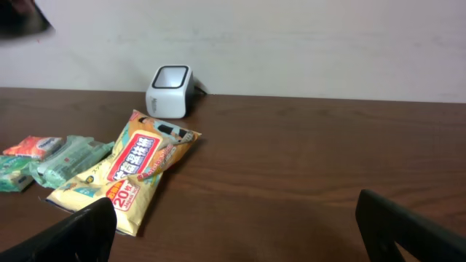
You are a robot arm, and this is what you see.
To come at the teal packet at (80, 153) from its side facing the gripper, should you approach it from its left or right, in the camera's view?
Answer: right
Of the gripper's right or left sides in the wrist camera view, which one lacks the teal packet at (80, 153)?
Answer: right
